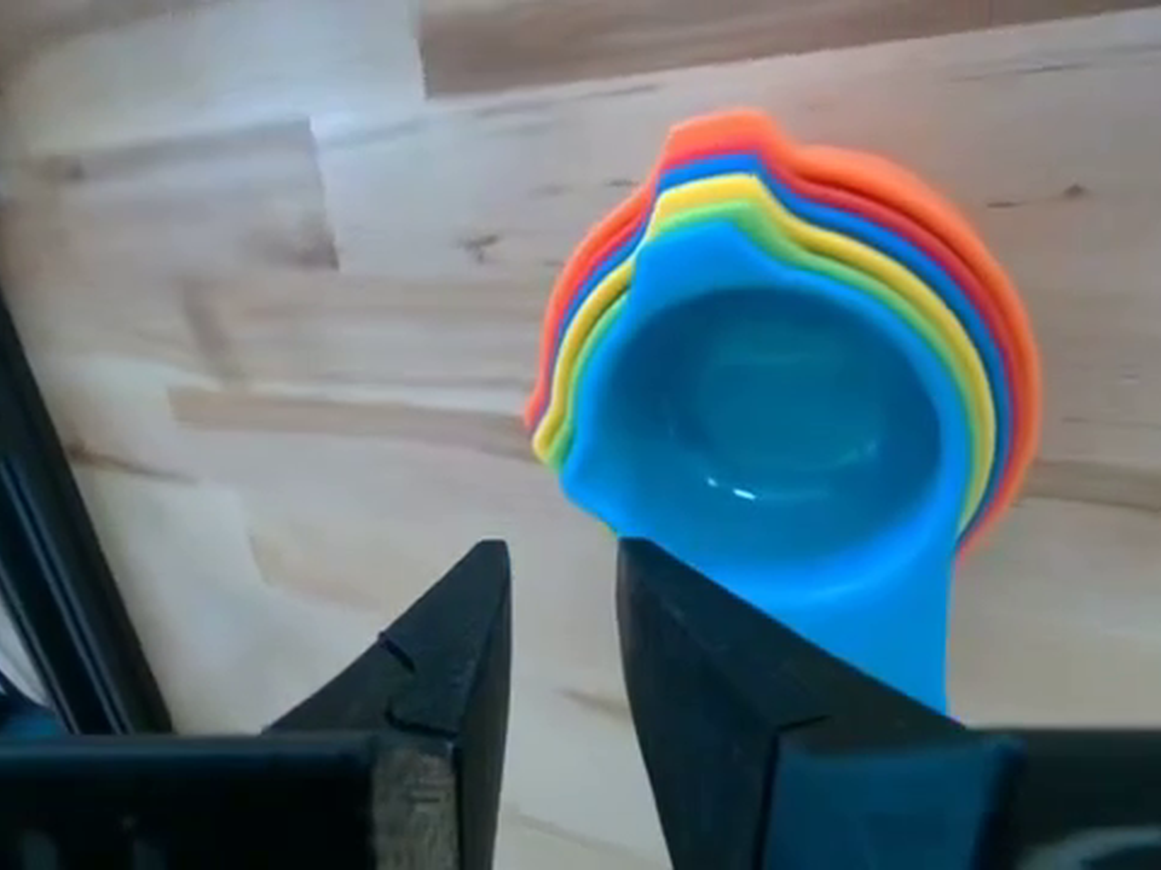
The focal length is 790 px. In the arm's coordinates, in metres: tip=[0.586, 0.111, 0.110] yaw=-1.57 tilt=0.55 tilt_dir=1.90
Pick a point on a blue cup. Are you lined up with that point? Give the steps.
Blue cup: pixel (767, 455)
Going straight down, the gripper lands at: (685, 427)
Offset right in the picture ≈ 0.014 m
Offset up in the picture ≈ -0.004 m
Picture right, in the arm's axes = (cos(yaw), sin(yaw)) = (cos(-1.57), sin(-1.57)) = (0.001, -1.000)
Picture up, in the arm's axes = (-sin(yaw), cos(yaw)) = (1.000, 0.001)
Move = offset right * picture right + offset up * picture up = 0.014 * (0.001, -1.000) + (-0.004) * (1.000, 0.001) = (-0.004, -0.014) m
Target = tip + move = (0.586, 0.111) + (-0.004, -0.014) = (0.582, 0.097) m
Distance to move = sqrt((-0.004)^2 + (-0.014)^2) = 0.015 m
Lined up (within 0.02 m)? 0.015 < 0.02, so yes
